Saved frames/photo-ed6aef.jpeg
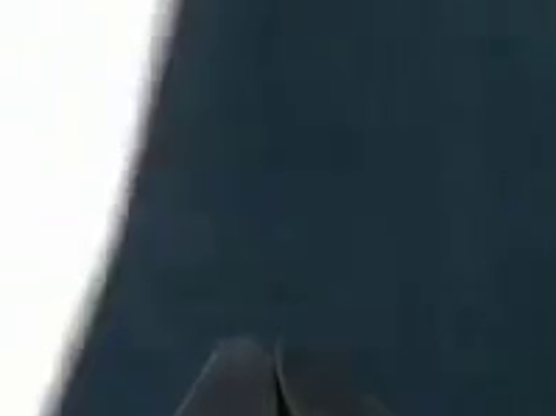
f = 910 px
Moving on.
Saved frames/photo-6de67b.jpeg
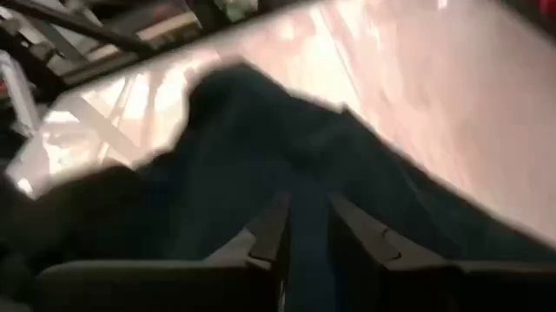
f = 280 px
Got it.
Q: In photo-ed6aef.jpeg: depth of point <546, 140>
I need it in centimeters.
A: 22.4cm
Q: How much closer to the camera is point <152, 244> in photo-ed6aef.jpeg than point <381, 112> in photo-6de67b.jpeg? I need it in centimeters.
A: 3.9cm
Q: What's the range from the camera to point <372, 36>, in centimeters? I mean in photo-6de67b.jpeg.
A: 37.2cm
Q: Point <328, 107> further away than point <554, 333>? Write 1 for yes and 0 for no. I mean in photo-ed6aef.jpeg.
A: 1
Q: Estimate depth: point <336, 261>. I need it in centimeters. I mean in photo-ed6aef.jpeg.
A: 22.7cm
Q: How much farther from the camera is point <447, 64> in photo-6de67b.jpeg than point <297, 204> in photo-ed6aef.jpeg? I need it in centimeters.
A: 6.0cm
